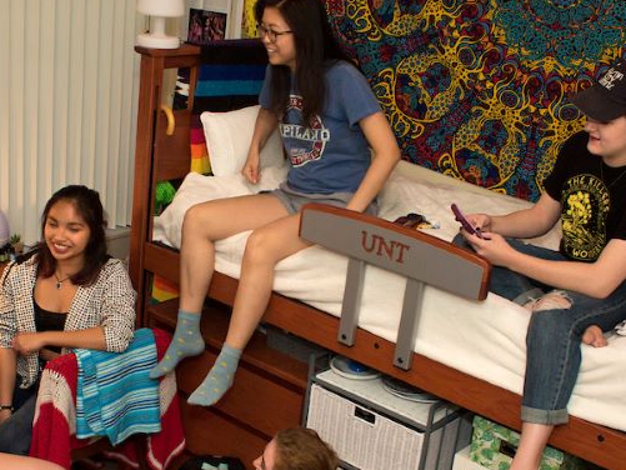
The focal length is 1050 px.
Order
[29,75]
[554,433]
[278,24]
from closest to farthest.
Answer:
[554,433]
[278,24]
[29,75]

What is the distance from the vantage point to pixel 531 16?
10.4ft

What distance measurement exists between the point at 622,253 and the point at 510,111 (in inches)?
37.7

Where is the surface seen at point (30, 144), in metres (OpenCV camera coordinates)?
(-0.99, -0.32, 3.66)

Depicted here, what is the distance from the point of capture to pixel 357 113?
2986 mm

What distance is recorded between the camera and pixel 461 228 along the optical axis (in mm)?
2647

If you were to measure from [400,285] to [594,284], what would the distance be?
48 cm

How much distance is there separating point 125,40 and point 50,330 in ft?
4.28

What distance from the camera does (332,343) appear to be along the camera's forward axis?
9.20 feet

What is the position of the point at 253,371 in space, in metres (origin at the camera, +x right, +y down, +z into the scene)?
(-0.17, 0.40, 3.01)

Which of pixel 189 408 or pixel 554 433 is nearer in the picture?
pixel 554 433

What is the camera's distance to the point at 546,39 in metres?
3.15

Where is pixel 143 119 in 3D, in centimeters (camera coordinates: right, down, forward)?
(-52, -35, 319)

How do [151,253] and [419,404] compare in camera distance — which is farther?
[151,253]

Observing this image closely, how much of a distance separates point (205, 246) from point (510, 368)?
971mm

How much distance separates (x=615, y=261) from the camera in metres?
2.40

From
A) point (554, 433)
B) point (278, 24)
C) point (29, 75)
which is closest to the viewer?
point (554, 433)

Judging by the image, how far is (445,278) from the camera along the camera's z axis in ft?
8.14

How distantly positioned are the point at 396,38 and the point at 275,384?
1227 mm

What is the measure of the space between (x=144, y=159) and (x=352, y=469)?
1.16 m

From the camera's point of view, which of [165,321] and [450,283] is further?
[165,321]

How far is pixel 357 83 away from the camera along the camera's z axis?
3.01m

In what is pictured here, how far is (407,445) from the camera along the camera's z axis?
8.57 feet
